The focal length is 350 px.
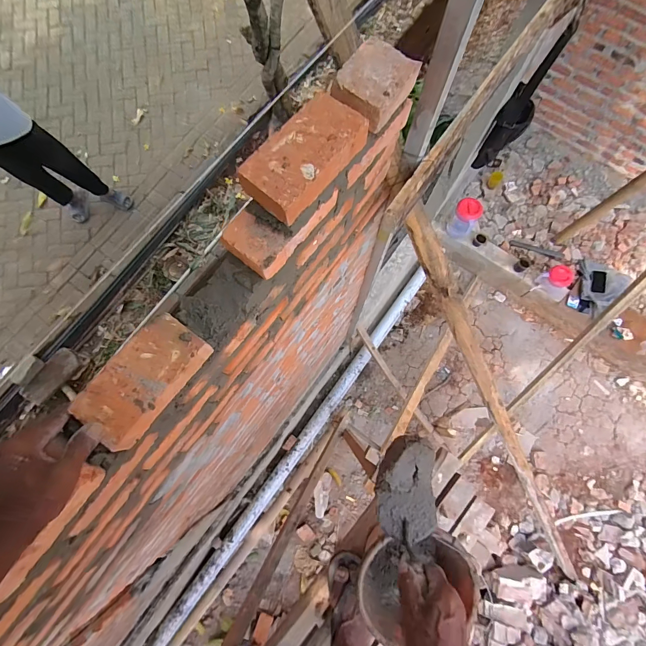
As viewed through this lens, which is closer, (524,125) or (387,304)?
(524,125)

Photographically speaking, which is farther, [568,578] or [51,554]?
[568,578]

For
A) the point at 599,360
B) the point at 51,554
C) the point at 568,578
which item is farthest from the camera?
the point at 599,360

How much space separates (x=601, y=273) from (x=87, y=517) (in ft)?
9.33

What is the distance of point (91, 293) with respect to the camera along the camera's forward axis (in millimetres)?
2378

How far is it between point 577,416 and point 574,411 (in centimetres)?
3.6

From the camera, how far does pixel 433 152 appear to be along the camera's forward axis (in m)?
0.67

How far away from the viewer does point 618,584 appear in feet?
6.45

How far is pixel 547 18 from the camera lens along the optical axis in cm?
81.1

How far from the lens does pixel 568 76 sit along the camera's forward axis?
6.975 feet

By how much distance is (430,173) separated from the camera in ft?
2.19

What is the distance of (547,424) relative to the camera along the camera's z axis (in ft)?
7.46

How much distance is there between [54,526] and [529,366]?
2.51 meters

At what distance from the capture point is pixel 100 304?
2.40m

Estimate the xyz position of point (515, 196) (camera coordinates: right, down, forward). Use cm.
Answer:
(134.5, -88.3, 246.1)

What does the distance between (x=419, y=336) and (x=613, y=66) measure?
1862mm

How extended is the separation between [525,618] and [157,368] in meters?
2.49

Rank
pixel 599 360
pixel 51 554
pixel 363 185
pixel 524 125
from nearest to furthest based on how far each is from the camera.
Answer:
pixel 51 554
pixel 363 185
pixel 524 125
pixel 599 360

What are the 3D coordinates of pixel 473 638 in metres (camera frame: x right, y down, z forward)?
(0.804, 1.681, 1.882)

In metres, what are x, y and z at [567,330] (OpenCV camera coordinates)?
(1.615, 0.048, 2.331)

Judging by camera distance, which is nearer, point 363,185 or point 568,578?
point 363,185

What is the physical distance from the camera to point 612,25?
1836 millimetres

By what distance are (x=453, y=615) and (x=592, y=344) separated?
254.2cm
